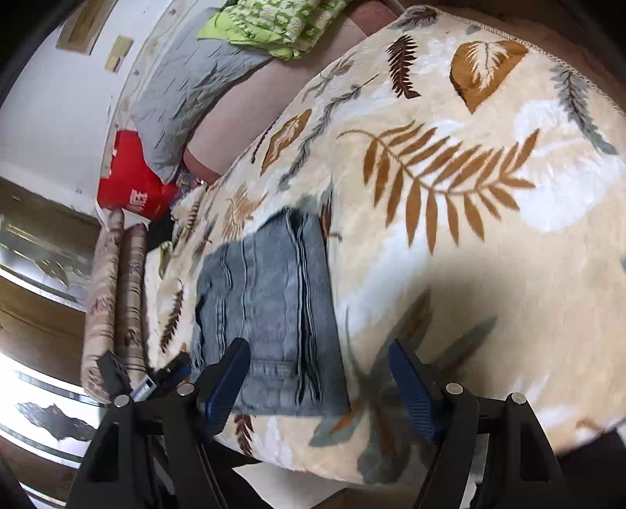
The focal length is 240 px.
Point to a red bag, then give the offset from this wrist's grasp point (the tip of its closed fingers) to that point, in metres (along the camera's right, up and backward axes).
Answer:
[132, 192], offset (-0.673, 0.338, -0.521)

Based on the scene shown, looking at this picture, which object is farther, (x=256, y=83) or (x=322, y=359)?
(x=256, y=83)

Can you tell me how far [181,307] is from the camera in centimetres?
52.0

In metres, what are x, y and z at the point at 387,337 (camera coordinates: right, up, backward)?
(0.049, -0.044, -0.159)

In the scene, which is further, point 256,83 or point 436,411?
point 256,83

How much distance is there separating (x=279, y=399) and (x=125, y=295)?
0.763 m

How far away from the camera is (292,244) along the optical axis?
0.224 meters

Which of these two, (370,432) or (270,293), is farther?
(270,293)

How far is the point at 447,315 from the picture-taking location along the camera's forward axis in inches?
5.25

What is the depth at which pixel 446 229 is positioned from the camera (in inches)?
5.82

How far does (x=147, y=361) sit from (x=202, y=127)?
2.456 ft

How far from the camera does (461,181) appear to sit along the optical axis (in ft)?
0.483

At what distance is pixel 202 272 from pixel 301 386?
0.231 metres

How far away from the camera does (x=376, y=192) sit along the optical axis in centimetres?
18.9

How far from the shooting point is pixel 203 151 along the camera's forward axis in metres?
0.633

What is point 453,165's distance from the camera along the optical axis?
155 millimetres

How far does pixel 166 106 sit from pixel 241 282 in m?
0.676

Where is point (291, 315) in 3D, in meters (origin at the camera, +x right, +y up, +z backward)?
(-0.021, -0.034, -0.198)
